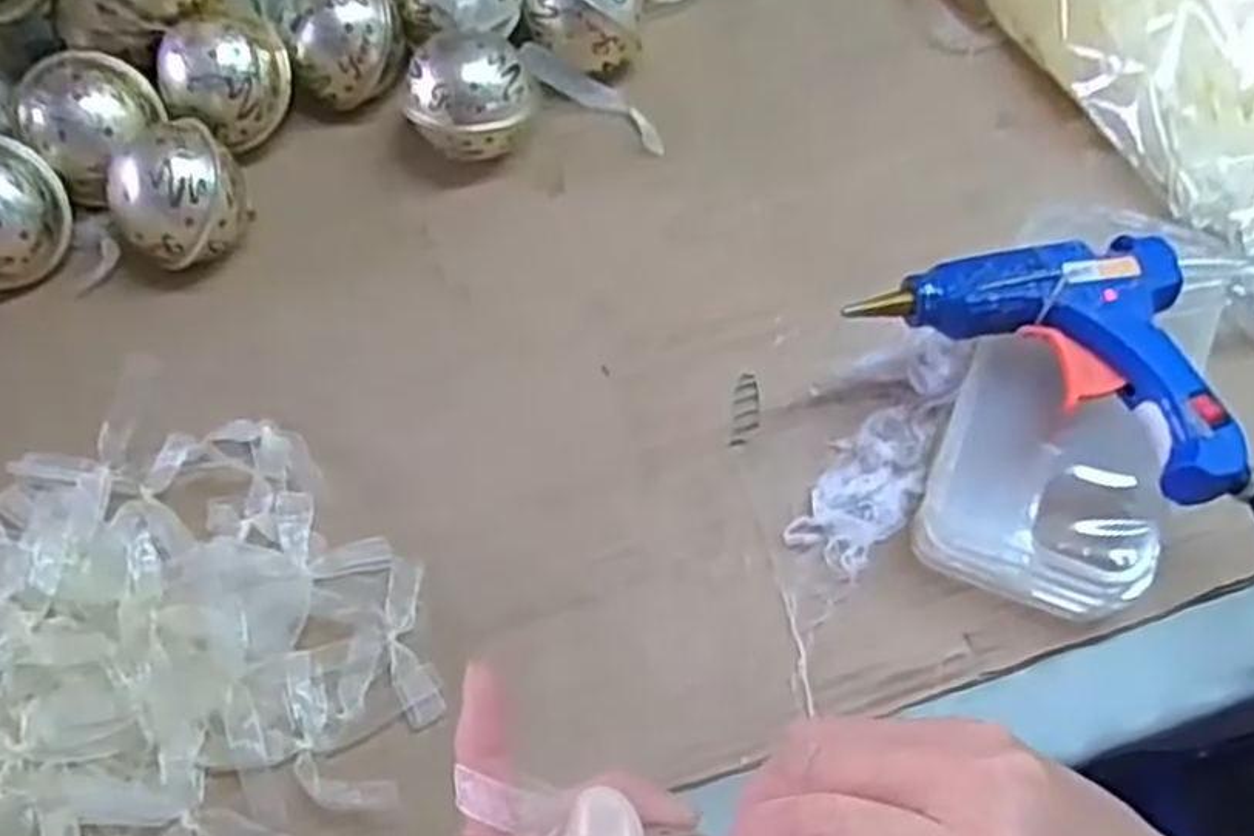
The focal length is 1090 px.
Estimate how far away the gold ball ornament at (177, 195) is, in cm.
46.1
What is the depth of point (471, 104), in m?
0.456
